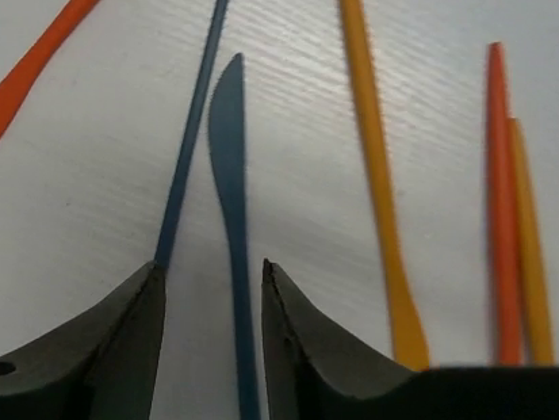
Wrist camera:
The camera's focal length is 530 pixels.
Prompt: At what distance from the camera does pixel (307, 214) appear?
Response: 205 millimetres

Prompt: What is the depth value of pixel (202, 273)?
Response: 206 millimetres

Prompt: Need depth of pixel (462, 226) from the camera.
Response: 209 millimetres

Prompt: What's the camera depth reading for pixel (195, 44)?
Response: 195 millimetres

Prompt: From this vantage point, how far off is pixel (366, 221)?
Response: 207 millimetres

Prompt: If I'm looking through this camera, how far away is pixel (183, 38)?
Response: 195 millimetres

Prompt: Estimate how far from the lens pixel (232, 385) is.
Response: 213 millimetres

